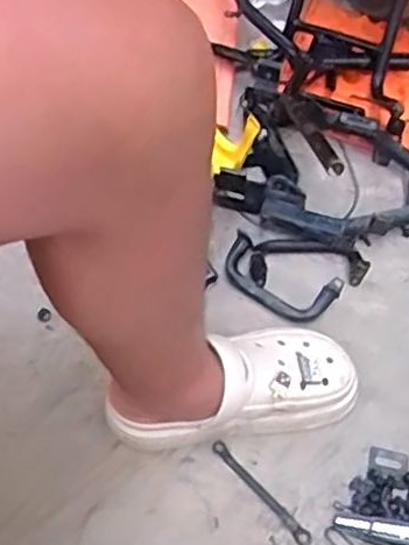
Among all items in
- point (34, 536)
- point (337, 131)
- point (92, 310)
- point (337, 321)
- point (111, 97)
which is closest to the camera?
point (111, 97)

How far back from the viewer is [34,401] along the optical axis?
2.602 feet

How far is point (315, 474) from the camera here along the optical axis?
0.77 metres

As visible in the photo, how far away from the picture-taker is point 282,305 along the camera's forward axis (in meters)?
0.87

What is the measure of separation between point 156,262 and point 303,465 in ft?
1.39

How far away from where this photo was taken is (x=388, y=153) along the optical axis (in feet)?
3.34

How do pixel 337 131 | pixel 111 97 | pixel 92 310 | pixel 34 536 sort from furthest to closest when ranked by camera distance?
pixel 337 131 > pixel 34 536 > pixel 92 310 > pixel 111 97

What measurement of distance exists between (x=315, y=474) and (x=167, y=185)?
0.48m

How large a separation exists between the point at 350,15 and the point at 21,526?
3.115ft

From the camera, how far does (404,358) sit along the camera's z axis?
85.9 cm

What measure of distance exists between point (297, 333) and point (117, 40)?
52.6 centimetres

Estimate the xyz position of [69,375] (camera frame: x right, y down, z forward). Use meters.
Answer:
(-0.153, 0.117, 0.816)

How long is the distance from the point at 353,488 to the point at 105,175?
1.711 feet

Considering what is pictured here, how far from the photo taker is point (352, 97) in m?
1.08

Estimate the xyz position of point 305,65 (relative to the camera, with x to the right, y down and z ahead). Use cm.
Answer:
(15.2, -31.1, 105.6)

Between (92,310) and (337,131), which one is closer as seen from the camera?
(92,310)

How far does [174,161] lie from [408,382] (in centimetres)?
55.9

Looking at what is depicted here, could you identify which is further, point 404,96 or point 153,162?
point 404,96

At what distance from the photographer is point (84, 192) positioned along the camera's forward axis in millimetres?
380

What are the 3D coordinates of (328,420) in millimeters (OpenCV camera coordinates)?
(137, 165, 789)

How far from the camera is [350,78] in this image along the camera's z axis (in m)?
1.10

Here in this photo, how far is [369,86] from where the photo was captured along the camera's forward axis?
1086mm

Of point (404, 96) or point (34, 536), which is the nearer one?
point (34, 536)
